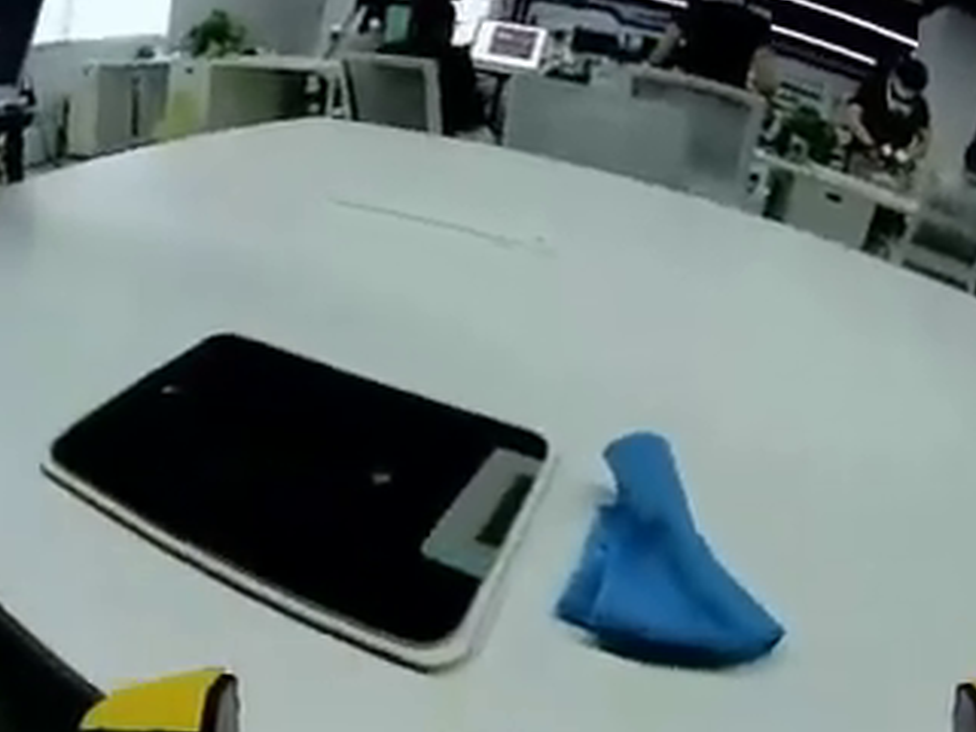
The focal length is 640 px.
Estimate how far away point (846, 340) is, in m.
0.62
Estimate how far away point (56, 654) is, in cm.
16.3
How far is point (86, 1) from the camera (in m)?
3.32
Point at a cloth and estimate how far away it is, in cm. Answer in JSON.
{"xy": [657, 568], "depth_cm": 24.4}
